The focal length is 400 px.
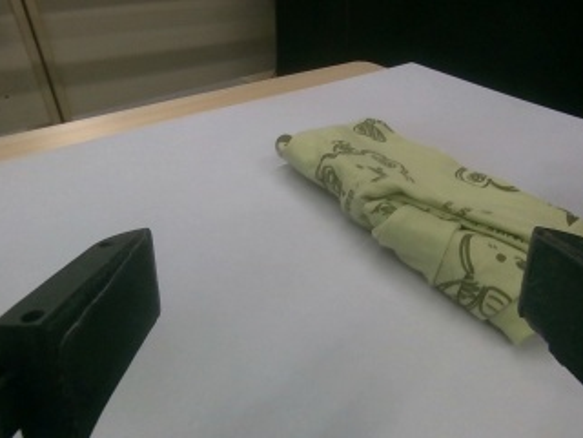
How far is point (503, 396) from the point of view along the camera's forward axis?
0.186m

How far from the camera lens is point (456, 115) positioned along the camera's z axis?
0.461 metres

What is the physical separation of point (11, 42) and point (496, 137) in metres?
1.309

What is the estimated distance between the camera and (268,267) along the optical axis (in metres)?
0.248

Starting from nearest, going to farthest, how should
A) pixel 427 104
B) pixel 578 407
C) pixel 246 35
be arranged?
pixel 578 407 < pixel 427 104 < pixel 246 35

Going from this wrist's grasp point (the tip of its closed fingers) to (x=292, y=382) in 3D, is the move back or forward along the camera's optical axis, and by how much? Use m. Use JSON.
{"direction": "forward", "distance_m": 0.075}

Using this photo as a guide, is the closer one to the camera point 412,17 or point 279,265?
point 279,265

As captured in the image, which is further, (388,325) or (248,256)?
(248,256)

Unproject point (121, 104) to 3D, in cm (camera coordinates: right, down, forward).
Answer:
(-62.2, -41.6, 143.9)

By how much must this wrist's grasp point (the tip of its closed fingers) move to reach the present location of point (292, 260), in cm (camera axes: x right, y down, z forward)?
(-1.1, 2.0, 14.1)

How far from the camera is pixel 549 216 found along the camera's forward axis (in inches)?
10.28

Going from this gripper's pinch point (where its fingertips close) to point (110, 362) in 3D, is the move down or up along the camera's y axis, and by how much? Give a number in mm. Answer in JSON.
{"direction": "down", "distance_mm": 21}

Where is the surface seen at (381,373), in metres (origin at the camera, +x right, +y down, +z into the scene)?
(0.044, 0.076, 0.194)

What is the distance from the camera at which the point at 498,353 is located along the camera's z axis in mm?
206

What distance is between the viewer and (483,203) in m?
0.275

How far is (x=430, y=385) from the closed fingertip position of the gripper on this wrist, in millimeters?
120

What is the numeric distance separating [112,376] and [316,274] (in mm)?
177

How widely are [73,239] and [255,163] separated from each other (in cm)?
15.7

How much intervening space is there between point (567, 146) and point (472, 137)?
101mm

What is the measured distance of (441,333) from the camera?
0.215 metres

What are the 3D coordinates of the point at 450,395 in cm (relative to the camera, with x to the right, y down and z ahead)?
(7.6, 8.4, 18.6)

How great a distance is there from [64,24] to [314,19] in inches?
31.07

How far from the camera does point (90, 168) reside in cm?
32.8

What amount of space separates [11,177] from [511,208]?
14.78 inches

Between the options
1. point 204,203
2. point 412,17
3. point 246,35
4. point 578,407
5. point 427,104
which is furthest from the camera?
point 246,35

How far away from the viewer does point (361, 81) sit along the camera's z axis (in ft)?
1.774
